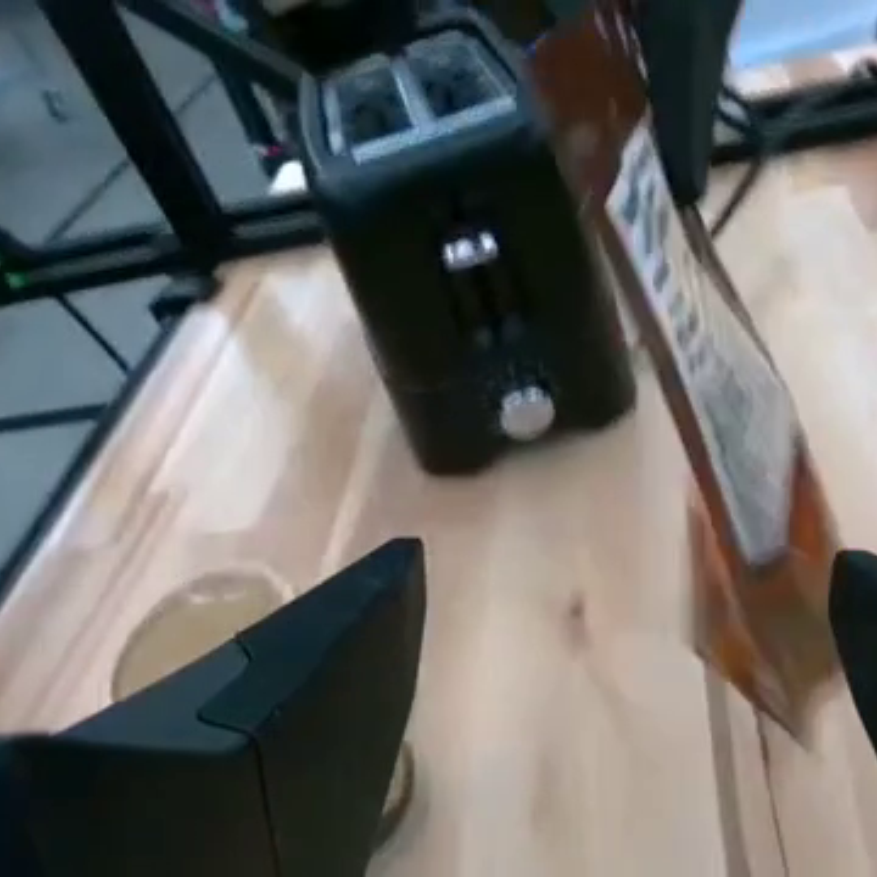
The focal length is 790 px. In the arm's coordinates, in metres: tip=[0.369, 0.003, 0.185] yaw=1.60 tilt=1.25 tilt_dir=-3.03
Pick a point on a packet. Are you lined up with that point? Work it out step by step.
Packet: at (714, 417)
Going straight down, the gripper lands: below the picture
Offset right in the picture ≈ 0.015 m
Offset up in the picture ≈ 0.023 m
Picture right, in the arm's axes = (cos(yaw), sin(yaw)) = (cos(1.60), sin(1.60)) = (-0.029, 1.000)
Picture up, in the arm's axes = (-sin(yaw), cos(yaw)) = (-1.000, -0.029)
Move = offset right * picture right + offset up * picture up = 0.015 * (-0.029, 1.000) + 0.023 * (-1.000, -0.029) = (-0.023, 0.014) m
New position = tip + move = (0.369, 0.003) + (-0.023, 0.014) = (0.346, 0.017) m
Distance to move = sqrt((-0.023)^2 + 0.014^2) = 0.027 m
Lined up (within 0.02 m)? 0.027 >= 0.02, so no
